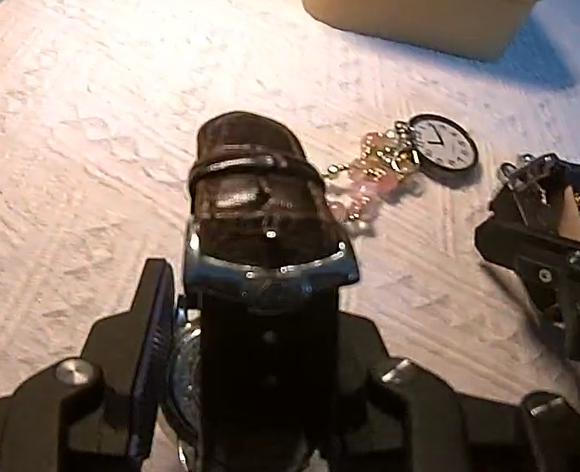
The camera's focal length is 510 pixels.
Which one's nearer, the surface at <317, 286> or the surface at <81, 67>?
the surface at <317, 286>

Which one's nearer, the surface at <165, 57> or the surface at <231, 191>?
the surface at <231, 191>

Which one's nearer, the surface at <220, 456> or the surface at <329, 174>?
the surface at <220, 456>

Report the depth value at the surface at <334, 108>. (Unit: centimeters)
24.5 cm

